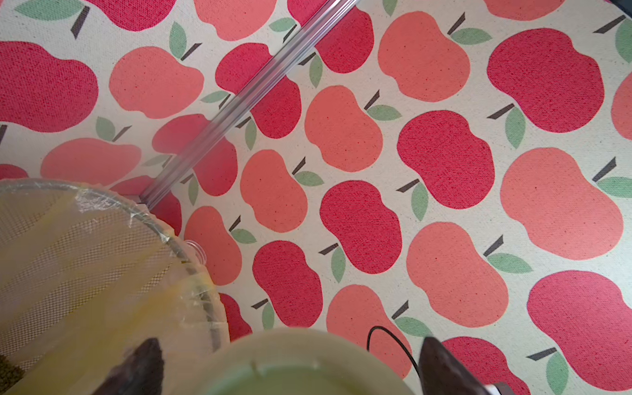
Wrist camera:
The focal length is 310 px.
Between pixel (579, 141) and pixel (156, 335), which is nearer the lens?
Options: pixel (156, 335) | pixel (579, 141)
pixel (156, 335)
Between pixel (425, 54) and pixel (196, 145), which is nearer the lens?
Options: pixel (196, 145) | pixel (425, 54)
pixel (425, 54)
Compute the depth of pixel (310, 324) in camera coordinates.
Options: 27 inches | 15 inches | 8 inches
27 inches
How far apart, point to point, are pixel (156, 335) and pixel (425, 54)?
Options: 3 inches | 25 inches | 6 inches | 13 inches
25 inches
